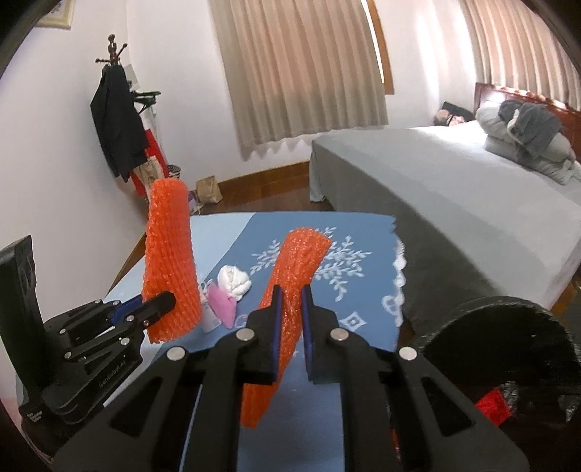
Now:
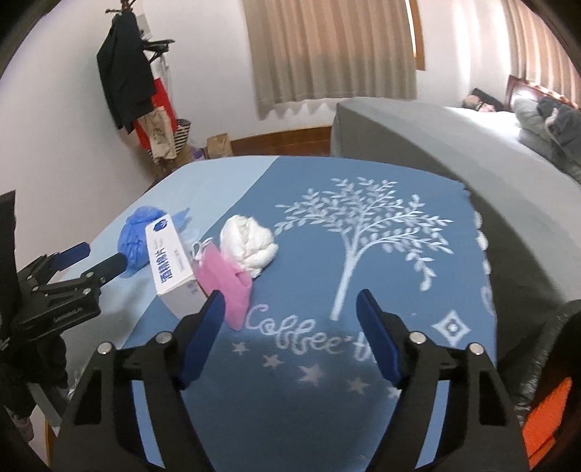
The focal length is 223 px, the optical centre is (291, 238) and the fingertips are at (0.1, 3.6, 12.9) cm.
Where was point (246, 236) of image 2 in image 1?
[231, 278]
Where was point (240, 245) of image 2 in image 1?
[228, 283]
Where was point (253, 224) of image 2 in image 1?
[236, 270]
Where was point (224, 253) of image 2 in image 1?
[220, 287]
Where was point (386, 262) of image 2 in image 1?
[315, 286]
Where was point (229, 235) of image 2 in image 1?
[222, 278]
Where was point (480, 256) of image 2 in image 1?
[394, 274]
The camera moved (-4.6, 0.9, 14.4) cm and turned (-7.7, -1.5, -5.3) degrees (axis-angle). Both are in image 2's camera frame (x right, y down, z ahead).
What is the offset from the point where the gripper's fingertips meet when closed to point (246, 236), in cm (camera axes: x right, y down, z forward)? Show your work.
In image 1: (231, 278)
Lens distortion: too large to triangulate
Depth by eye ≈ 18.5 cm
Right of the camera = (x - centre x) * depth / focal length = (246 - 291) * 18.5 / 223 = -3.7 cm
Down from the camera = (y - centre y) * depth / focal length = (236 - 238) * 18.5 / 223 = -0.2 cm
From the fingertips = (right, down, depth) - fingertips = (-3.7, -0.2, 18.5) - (0.1, 3.6, 12.9) = (-3.8, -3.8, 5.6) cm
Between the fingers? no
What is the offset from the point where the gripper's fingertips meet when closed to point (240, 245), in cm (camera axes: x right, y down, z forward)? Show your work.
In image 1: (228, 283)
Lens distortion: small
With the camera's turn undone = (228, 283) rotated by (7.7, 1.5, 5.3) degrees = (233, 247)
Disparity in x = 233 - 240 = -7 px, too small to triangulate
Depth by eye ≈ 17.9 cm
Right of the camera = (x - centre x) * depth / focal length = (240 - 291) * 17.9 / 223 = -4.1 cm
Down from the camera = (y - centre y) * depth / focal length = (245 - 238) * 17.9 / 223 = 0.6 cm
From the fingertips = (right, down, depth) - fingertips = (-4.1, 0.6, 17.9) - (0.1, 3.6, 12.9) = (-4.2, -3.0, 5.0) cm
Between the fingers? no
